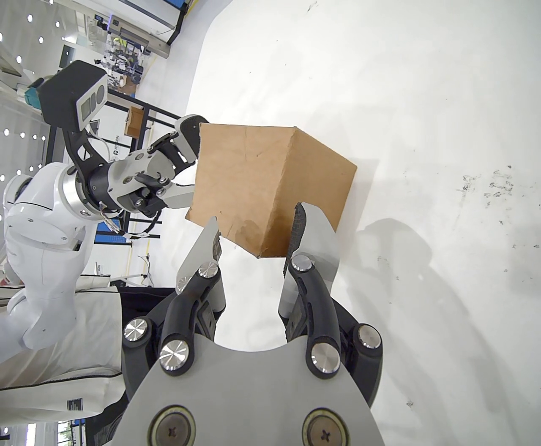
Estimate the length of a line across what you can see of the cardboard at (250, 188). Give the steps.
Physical size ≈ 12.4 cm
Edges: (195, 180), (344, 202)
Size in pixels = √((344 - 195)² + (202 - 180)²) = 151 px
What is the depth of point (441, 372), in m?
0.109
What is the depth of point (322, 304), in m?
0.069
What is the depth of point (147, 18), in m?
3.007
